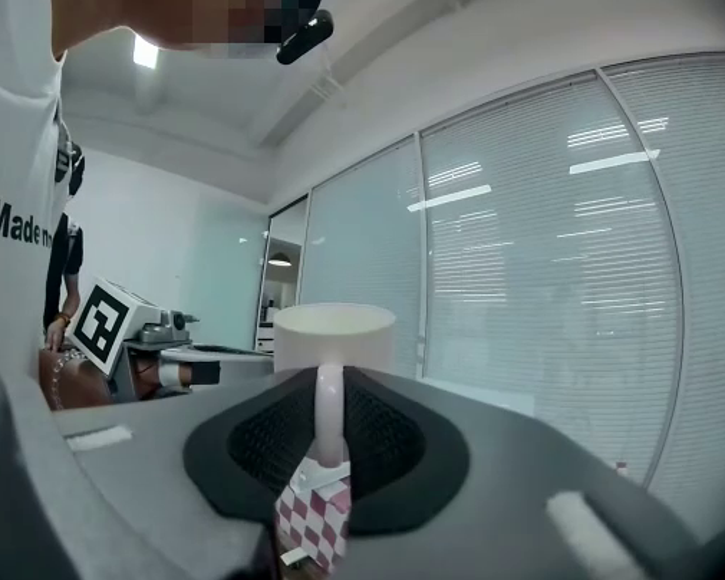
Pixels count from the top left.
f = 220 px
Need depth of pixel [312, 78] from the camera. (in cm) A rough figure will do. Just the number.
165
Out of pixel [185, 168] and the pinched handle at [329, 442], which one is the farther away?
pixel [185, 168]
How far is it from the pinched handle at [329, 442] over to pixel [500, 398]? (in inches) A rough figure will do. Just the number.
43
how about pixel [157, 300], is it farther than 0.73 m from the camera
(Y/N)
Y
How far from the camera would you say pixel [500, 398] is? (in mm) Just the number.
879
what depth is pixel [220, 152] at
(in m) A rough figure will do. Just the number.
2.10
